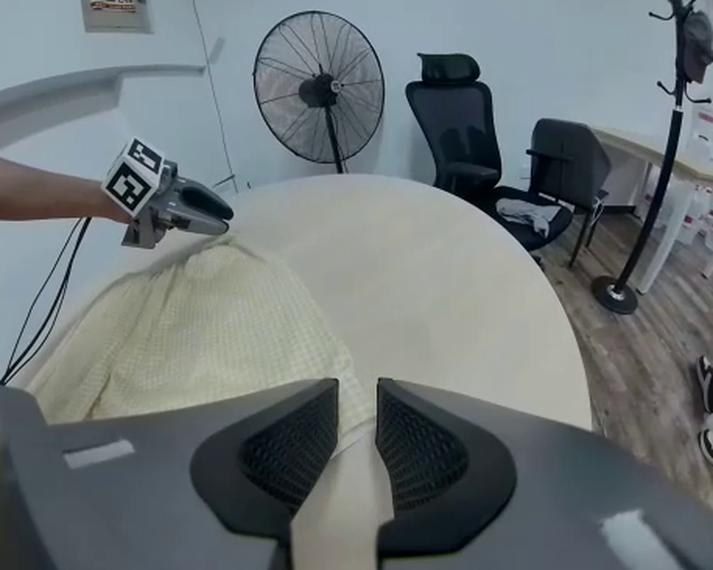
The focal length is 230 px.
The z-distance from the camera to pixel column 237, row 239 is 38.8 centimetres.
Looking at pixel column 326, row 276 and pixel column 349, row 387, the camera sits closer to pixel column 349, row 387.
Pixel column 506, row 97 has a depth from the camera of 103.4 centimetres.
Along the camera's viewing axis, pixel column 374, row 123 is 113.5 centimetres out.
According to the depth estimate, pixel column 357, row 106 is 105.5 centimetres from the camera.
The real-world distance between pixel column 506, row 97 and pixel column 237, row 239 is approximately 168.7 centimetres.
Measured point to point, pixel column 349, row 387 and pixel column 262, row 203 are 50.1 centimetres apart.
